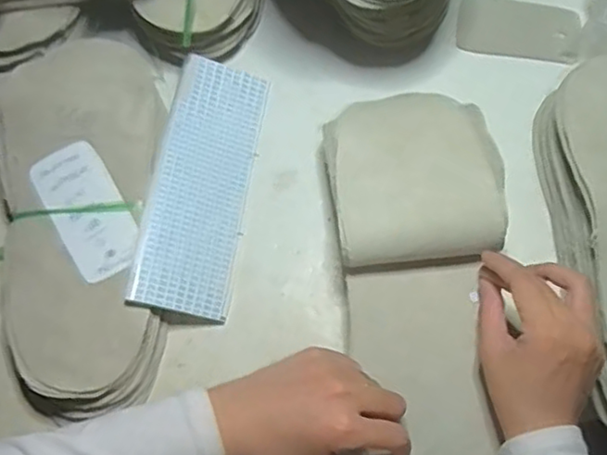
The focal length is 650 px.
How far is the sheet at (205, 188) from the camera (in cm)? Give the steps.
Edge pixels: (223, 64), (174, 313)
Physical size ≈ 19.4 cm
Apparent size = √((223 - 174)² + (313 - 64)²) = 254 px
Depth = focal length × physical size / apparent size = 650 × 19.4 / 254 = 49.6 cm
